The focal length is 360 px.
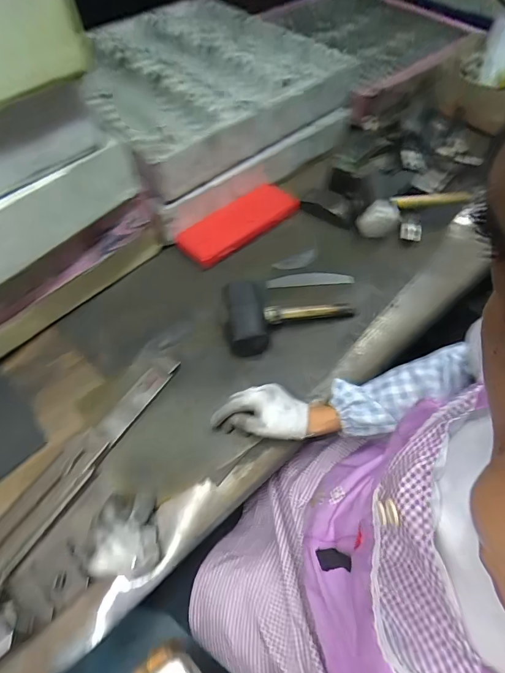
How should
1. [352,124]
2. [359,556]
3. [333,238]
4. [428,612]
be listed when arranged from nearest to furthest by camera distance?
[428,612]
[359,556]
[333,238]
[352,124]

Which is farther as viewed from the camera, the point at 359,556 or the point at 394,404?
the point at 394,404

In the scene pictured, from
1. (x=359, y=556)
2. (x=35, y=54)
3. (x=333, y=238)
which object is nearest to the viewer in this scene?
(x=359, y=556)

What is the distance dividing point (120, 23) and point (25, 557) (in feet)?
3.583

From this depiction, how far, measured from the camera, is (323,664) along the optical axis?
1.311 ft

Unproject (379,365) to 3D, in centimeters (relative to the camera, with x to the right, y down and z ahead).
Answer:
(21.5, 4.9, 61.2)

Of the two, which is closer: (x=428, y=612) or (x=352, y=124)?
(x=428, y=612)

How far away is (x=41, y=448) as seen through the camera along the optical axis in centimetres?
52.4

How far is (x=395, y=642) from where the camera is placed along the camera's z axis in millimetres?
237

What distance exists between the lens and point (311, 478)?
56.2 cm

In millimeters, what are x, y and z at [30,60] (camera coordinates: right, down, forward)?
(-224, -278, 363)

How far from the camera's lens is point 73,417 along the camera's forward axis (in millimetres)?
548

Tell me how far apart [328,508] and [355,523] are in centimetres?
4.3

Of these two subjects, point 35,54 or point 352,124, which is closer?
point 35,54

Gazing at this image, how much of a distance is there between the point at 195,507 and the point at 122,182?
1.537ft

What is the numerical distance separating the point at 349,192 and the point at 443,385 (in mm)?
479

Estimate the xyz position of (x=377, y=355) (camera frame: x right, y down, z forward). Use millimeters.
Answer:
(214, 33, 613)

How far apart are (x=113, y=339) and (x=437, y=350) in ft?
1.654

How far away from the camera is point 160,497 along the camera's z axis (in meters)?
0.476

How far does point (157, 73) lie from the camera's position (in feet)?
2.402

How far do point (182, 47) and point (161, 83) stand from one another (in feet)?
0.539

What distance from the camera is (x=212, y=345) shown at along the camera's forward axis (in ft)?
1.922

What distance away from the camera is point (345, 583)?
1.332 ft
